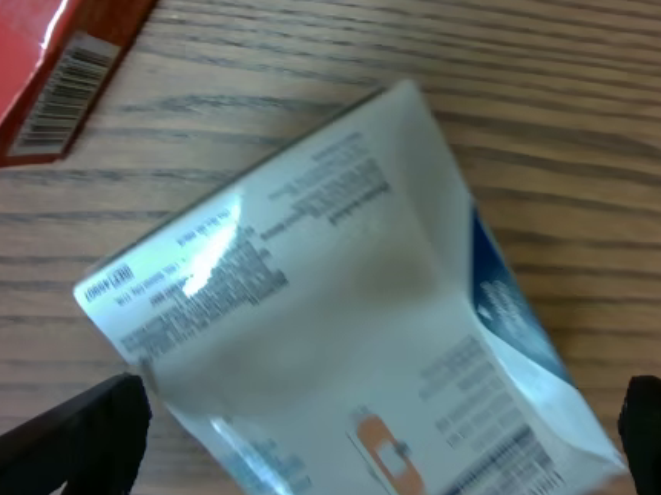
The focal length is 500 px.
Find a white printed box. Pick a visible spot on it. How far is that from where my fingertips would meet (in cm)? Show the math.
Where the fingertips would meet: pixel (376, 404), depth: about 9.5 cm
White printed box: pixel (336, 301), depth: about 10.2 cm
Ahead = object depth - fingertip depth = 10.2 - 9.5 = 0.7 cm
Right of the fingertips: about -0.8 cm
Down from the fingertips: about -1.9 cm
Straight-line distance = sqrt(ahead^2 + right^2 + down^2) = sqrt(0.7^2 + (-0.8)^2 + (-1.9)^2) = 2.2 cm
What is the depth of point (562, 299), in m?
0.152
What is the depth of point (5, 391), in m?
0.140
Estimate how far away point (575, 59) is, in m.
0.138
